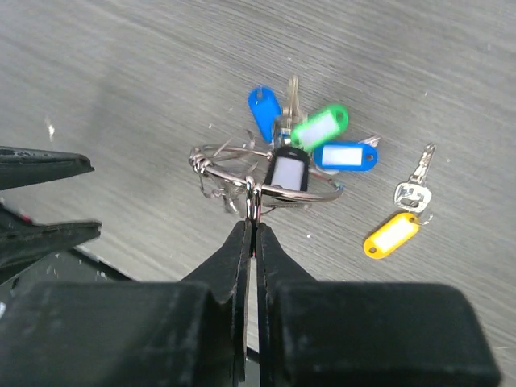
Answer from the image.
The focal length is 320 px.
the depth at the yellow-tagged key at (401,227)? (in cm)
24.7 centimeters or so.
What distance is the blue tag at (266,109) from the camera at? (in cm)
It's about 25.1 centimeters away.
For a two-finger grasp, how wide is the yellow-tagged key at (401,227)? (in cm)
Maybe 2.1 centimeters.
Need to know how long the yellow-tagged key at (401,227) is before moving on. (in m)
Approximately 0.048 meters.
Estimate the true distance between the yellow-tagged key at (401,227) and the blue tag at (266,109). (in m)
0.142 meters
